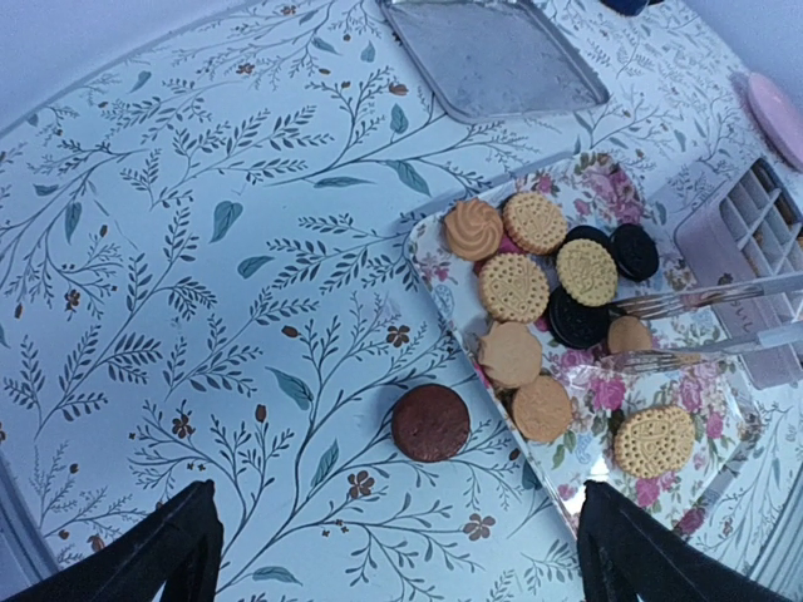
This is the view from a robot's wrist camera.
Seen in this image, does the gripper lie left or right of the floral tray located at x=595, y=193?
Left.
If the gripper moves 100 mm straight forward, do its fingertips overshoot the position level with the golden cookie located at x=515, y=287?
No.
Determine whether the golden cookie lies to the left or right of the gripper fingers in image coordinates.
Right.
Would going 400 mm forward leave the gripper's fingertips short of the floral tray located at x=595, y=193?
No.
Down or up in the picture: which way must the golden cookie go to end up at the floral tray located at x=595, y=193?
Up.
